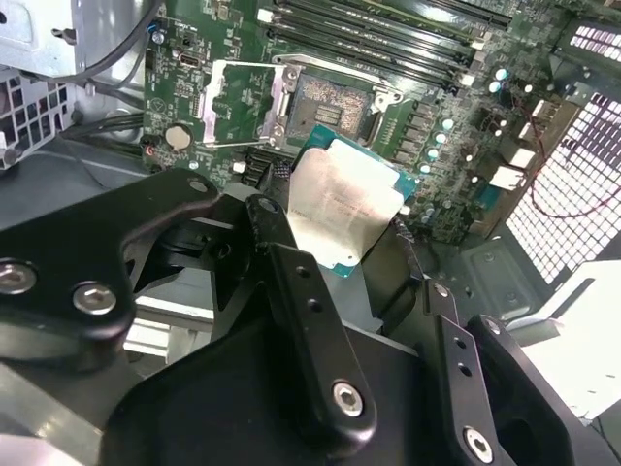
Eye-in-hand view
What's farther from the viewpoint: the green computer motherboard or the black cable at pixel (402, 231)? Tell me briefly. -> Looks like the green computer motherboard.
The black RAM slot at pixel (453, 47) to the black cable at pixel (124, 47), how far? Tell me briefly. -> 22 centimeters
